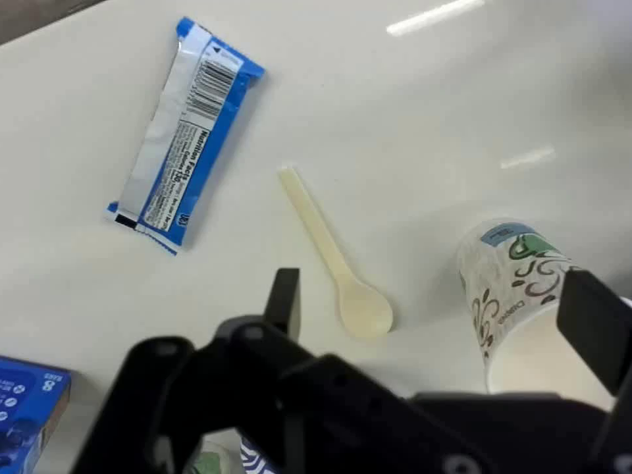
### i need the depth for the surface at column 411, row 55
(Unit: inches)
10.8

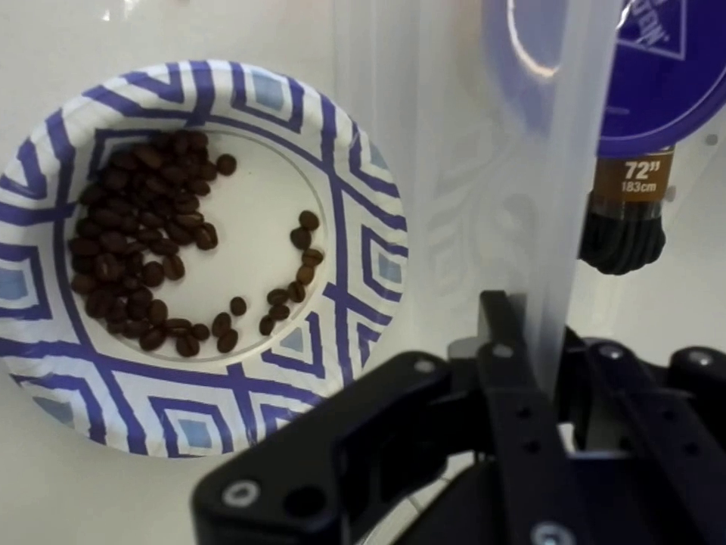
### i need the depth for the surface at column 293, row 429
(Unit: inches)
4.0

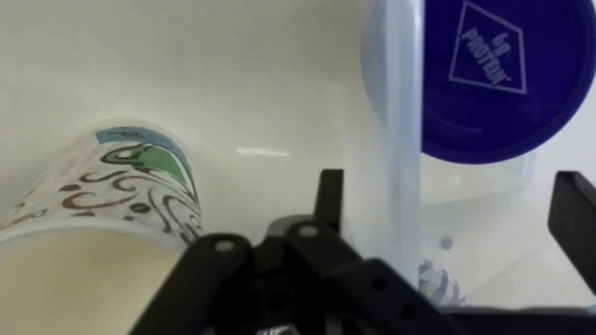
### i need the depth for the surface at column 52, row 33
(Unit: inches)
9.0

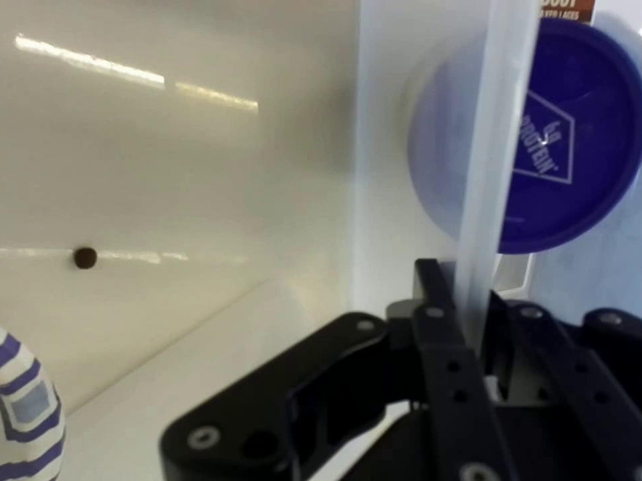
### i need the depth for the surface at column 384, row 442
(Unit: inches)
3.4

